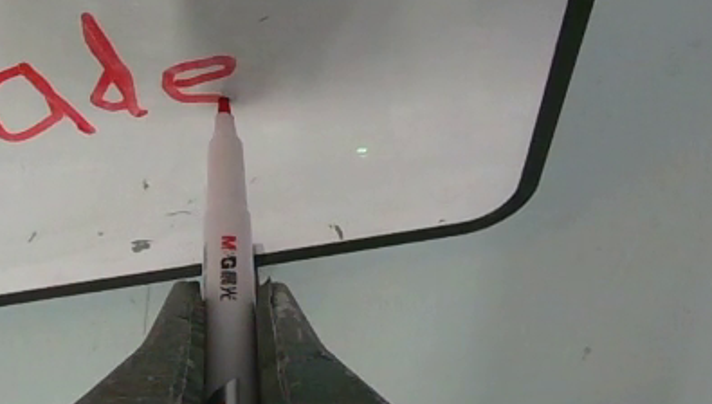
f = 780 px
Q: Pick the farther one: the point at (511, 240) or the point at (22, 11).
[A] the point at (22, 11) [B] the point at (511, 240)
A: B
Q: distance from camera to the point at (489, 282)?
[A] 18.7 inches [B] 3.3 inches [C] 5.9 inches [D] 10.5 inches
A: D
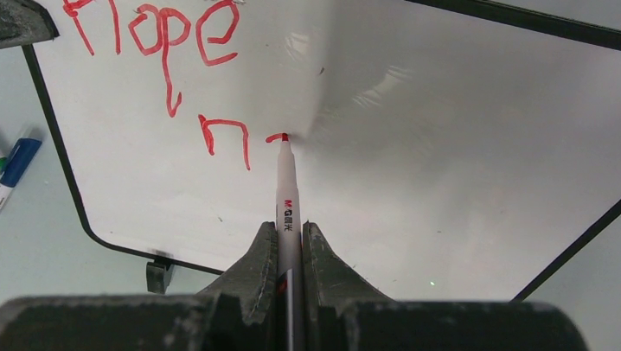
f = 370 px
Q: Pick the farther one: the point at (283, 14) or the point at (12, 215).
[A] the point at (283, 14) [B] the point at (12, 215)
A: B
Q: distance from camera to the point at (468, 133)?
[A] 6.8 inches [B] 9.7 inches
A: A
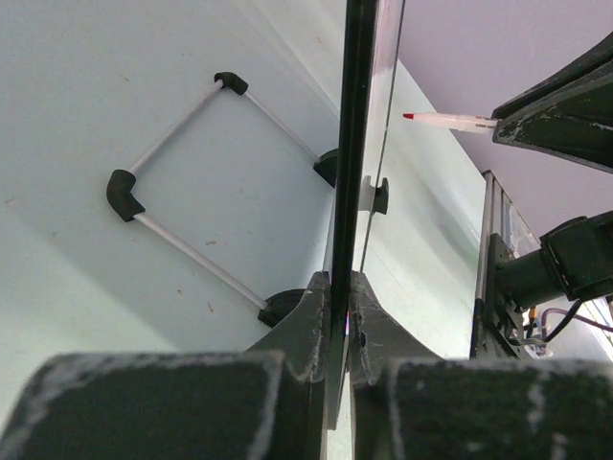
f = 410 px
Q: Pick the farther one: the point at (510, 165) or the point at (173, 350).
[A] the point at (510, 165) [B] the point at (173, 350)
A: A
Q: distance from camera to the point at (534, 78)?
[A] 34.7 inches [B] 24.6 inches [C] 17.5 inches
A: B
